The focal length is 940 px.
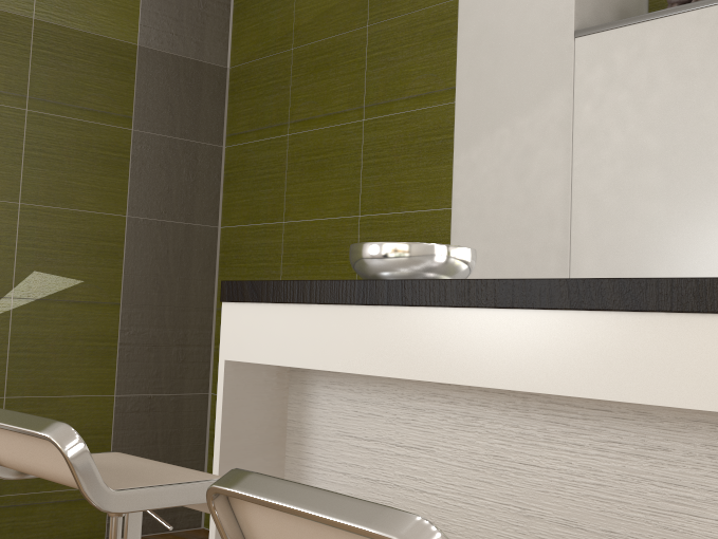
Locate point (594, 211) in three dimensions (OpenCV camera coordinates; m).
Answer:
(0.78, -0.19, 3.13)

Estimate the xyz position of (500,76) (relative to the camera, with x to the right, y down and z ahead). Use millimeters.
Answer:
(524, -715, 3466)

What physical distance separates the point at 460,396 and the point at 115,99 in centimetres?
292

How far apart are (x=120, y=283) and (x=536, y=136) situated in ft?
6.89

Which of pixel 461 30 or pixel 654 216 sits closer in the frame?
pixel 654 216

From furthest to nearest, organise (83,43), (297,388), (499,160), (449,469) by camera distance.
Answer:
(83,43) → (499,160) → (297,388) → (449,469)

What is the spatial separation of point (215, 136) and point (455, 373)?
3.23 m

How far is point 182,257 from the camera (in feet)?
15.1

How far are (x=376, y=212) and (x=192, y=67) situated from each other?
141 cm

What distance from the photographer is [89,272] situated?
4.26 metres

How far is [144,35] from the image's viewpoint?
14.6ft

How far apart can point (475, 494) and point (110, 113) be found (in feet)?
9.86

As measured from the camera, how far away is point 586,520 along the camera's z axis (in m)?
1.76

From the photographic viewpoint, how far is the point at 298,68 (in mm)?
4367

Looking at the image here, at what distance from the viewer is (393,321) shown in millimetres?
1881

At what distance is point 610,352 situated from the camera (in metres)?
1.52

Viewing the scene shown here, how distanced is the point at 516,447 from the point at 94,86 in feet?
10.1

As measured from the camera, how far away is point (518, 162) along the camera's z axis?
3.38 m

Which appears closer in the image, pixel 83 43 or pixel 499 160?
pixel 499 160

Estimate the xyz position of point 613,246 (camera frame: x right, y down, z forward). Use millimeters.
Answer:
(828, -75, 3074)

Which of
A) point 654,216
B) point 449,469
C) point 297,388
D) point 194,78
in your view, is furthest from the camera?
point 194,78

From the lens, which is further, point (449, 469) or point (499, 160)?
point (499, 160)

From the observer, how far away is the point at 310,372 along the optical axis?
7.80 feet
